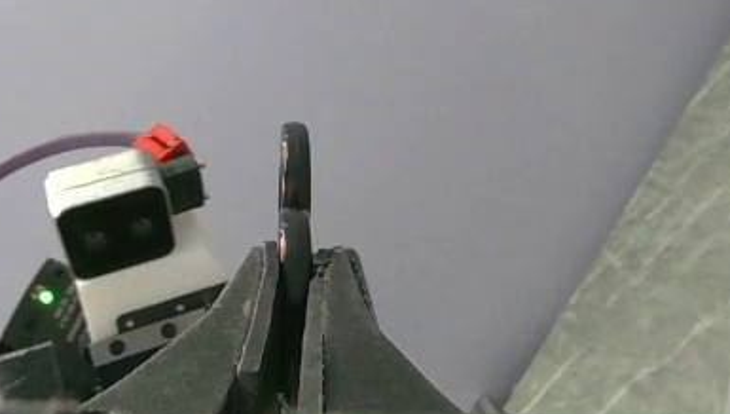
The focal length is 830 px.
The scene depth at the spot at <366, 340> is 9.9 cm.
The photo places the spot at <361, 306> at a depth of 11.2 cm.
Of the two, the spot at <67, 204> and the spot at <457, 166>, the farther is the spot at <457, 166>.
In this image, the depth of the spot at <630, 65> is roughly 79.2 cm.
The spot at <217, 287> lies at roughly 33.0 cm from the camera.
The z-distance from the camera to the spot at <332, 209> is 78.4 cm.
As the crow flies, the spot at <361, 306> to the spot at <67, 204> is 20.8 cm.
